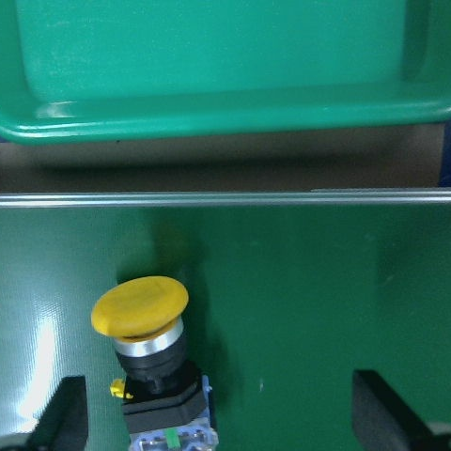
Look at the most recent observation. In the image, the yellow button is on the left.
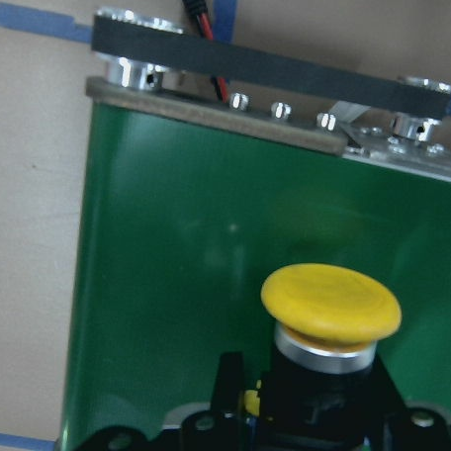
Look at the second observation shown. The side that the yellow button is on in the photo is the right.
